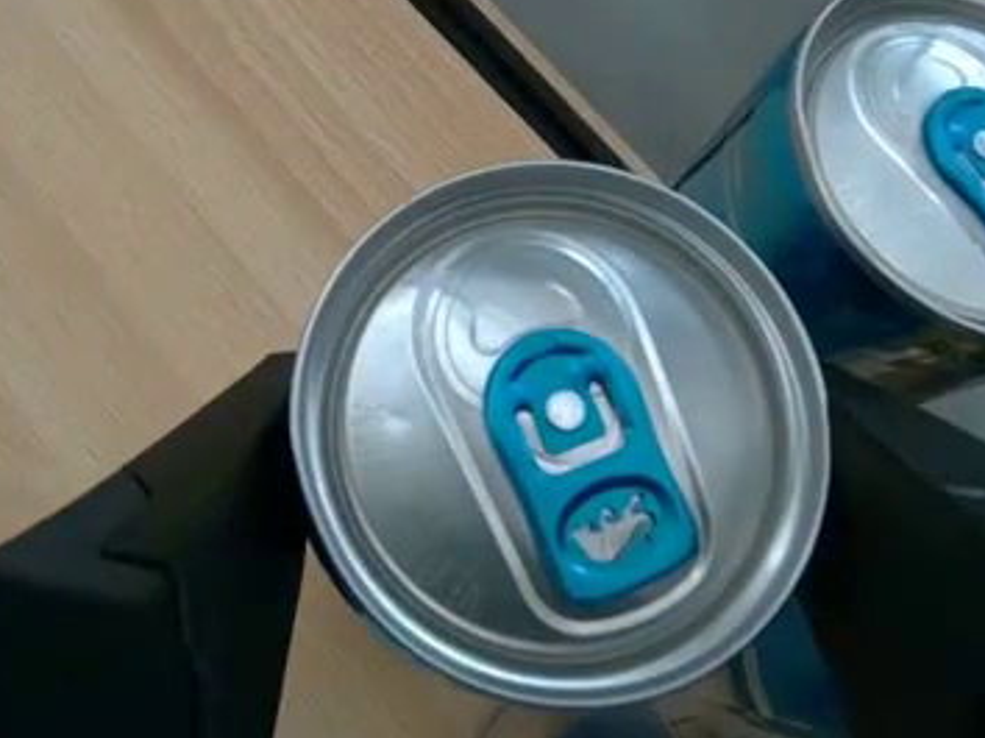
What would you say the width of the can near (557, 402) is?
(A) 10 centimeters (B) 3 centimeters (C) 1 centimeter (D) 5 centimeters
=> (D) 5 centimeters
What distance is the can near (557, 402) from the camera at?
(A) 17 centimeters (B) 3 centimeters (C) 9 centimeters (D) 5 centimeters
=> (C) 9 centimeters
